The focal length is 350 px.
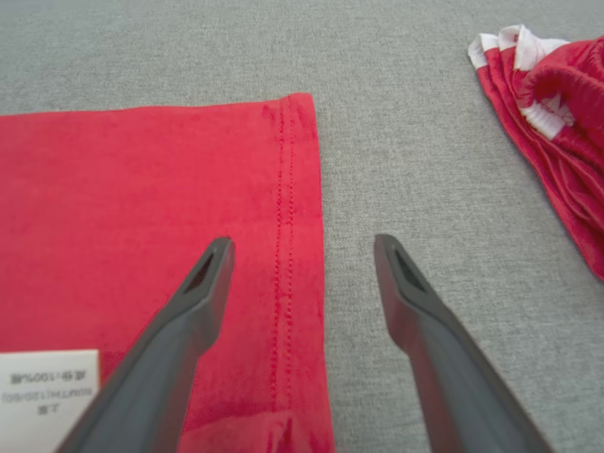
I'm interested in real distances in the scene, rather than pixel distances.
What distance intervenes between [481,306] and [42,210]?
0.18 meters

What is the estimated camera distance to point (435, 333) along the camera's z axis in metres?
0.07

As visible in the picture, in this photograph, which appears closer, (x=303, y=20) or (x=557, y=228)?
(x=557, y=228)

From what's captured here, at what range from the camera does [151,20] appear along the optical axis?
0.22 meters

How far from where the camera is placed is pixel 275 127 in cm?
16.6

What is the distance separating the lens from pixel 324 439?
10.8 centimetres

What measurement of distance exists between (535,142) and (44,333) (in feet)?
0.71

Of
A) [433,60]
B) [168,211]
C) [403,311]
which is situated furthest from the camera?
[433,60]

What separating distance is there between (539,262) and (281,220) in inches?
4.12

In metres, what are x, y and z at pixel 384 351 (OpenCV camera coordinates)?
(0.029, 0.043, 0.123)

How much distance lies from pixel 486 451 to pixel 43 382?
0.10 m

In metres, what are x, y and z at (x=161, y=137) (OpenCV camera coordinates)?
(-0.066, -0.042, 0.161)

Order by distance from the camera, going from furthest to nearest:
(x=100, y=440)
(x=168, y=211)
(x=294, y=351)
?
1. (x=168, y=211)
2. (x=294, y=351)
3. (x=100, y=440)

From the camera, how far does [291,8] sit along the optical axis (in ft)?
0.76

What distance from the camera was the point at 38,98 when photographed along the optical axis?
17.4 centimetres

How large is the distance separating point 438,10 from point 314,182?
17.7cm

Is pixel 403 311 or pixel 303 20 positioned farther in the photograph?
pixel 303 20

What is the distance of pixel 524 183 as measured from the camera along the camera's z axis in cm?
16.0

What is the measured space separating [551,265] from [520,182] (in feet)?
0.13

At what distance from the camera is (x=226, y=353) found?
11.9 centimetres

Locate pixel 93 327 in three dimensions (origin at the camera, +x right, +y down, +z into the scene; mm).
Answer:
(-73, 36, 120)

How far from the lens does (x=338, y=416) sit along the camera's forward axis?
0.374 ft

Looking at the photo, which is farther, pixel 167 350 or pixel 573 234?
pixel 573 234
